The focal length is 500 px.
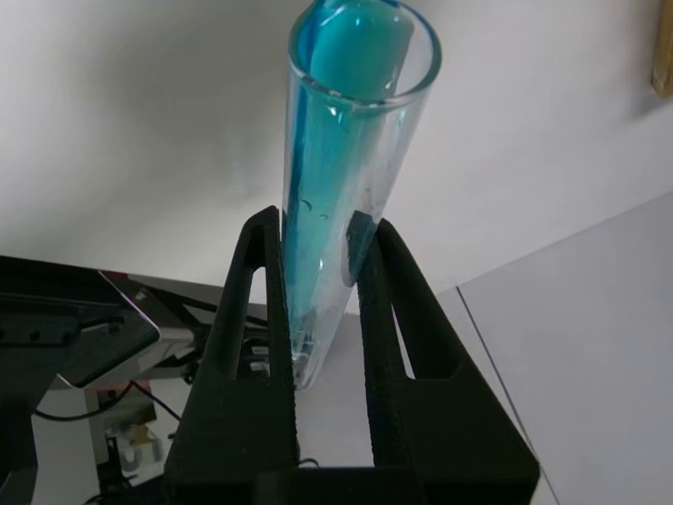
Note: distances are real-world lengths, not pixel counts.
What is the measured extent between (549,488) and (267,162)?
660mm

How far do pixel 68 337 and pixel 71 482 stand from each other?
75.59 inches

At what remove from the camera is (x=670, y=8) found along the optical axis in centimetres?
27.8

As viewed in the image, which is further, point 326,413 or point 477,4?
point 326,413

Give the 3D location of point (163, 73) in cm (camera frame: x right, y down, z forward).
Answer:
(-7.0, -7.3, 19.5)

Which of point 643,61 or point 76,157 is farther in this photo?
point 643,61

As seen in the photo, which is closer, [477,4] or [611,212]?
[477,4]

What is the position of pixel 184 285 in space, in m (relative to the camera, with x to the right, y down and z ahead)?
(-0.162, 0.035, 0.517)

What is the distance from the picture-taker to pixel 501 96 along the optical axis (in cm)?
31.4

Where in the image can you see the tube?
(339, 192)

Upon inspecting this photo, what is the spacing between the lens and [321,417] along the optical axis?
0.91m

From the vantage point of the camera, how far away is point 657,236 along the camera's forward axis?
704 mm

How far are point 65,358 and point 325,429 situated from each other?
22.39 inches

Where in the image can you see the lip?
[377, 103]

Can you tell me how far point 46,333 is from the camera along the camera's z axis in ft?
1.32

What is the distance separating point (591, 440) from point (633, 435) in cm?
4.8

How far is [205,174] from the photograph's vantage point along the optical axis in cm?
27.1

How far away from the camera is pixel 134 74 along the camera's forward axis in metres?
0.19

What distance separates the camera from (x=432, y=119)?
12.13 inches
